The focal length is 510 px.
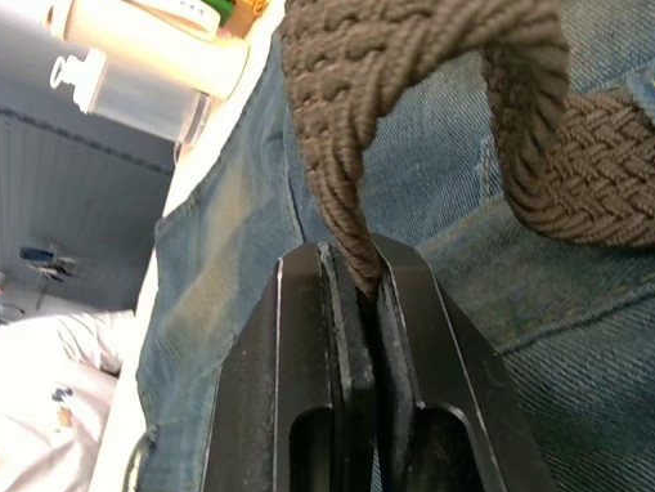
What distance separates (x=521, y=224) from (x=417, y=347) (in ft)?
0.14

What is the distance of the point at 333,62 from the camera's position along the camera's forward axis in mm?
65

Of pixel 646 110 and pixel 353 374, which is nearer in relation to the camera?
pixel 353 374

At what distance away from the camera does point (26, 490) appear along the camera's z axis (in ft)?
2.56

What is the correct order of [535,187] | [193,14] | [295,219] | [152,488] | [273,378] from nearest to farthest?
[273,378]
[535,187]
[295,219]
[152,488]
[193,14]

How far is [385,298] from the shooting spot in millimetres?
70

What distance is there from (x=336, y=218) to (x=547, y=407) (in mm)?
55

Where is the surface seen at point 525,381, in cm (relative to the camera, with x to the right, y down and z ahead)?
(3.6, 2.5, 9.2)

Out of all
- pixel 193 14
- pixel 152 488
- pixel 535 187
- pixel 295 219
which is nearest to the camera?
pixel 535 187

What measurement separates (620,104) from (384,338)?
0.06 m

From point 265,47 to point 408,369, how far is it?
0.45 m

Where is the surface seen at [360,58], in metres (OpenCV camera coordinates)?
(0.004, -0.023, 0.062)

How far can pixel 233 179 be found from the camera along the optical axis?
0.38 m

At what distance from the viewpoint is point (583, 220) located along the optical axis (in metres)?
0.09

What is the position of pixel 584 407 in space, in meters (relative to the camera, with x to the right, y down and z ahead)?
(0.044, 0.028, 0.088)

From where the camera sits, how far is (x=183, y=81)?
51.8cm

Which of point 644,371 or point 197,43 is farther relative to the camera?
point 197,43

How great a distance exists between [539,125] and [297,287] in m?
0.04

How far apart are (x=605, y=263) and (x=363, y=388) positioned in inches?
2.09

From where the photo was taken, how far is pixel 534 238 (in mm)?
98

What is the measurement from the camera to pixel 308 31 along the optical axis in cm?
6.9

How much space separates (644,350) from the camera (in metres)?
0.08
